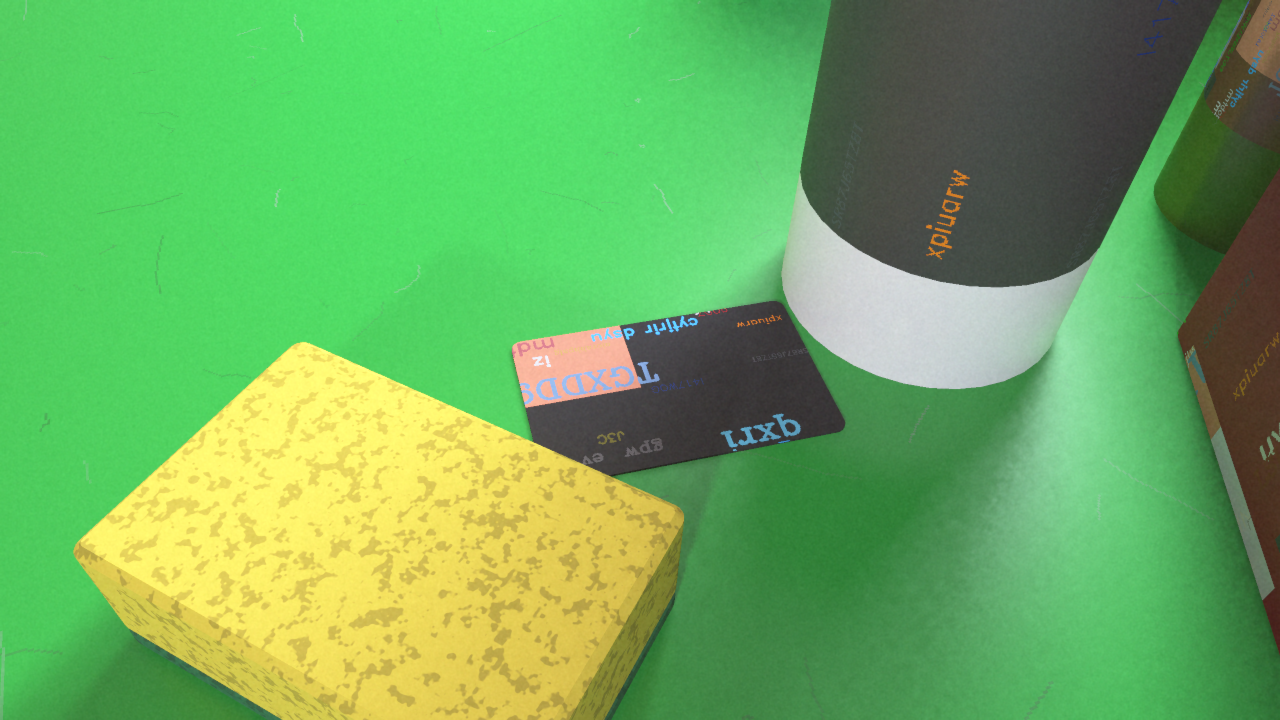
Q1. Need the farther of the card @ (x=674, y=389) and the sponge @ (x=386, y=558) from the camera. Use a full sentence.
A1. Comparing the sponge @ (x=386, y=558) and the card @ (x=674, y=389), the more distant object is the card.

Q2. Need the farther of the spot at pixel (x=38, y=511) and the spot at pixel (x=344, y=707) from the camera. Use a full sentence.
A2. Comparing the spot at pixel (x=344, y=707) and the spot at pixel (x=38, y=511), the more distant object is the spot at pixel (x=38, y=511).

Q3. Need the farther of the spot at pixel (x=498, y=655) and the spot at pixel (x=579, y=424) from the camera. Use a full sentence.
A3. Comparing the spot at pixel (x=579, y=424) and the spot at pixel (x=498, y=655), the more distant object is the spot at pixel (x=579, y=424).

